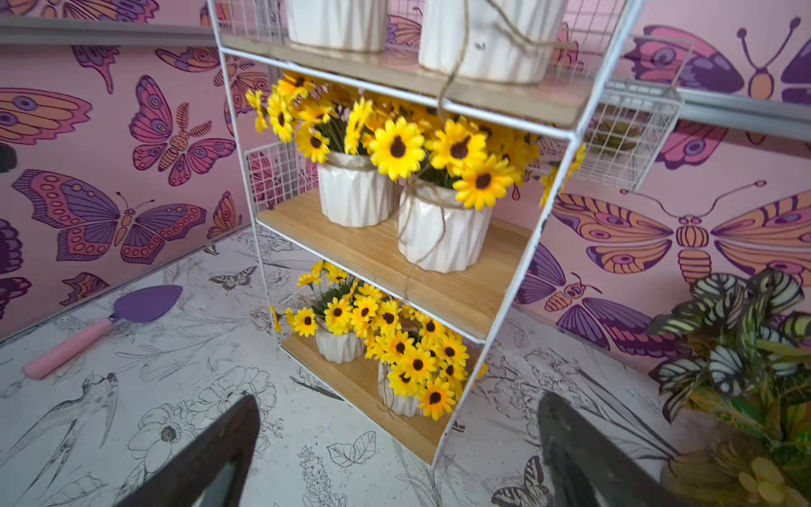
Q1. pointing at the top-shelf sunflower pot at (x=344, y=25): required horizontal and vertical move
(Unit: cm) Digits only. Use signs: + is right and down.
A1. -4.7, -13.7

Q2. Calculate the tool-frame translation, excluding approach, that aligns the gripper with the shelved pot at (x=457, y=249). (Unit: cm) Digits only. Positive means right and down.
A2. 5.3, 3.1

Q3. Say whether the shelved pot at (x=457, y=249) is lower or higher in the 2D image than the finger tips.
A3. higher

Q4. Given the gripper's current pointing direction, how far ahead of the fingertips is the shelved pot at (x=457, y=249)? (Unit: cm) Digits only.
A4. 17.5

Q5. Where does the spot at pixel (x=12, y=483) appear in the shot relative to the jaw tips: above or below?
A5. below

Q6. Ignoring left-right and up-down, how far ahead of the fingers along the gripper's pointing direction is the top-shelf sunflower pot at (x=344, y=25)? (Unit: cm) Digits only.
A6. 22.3

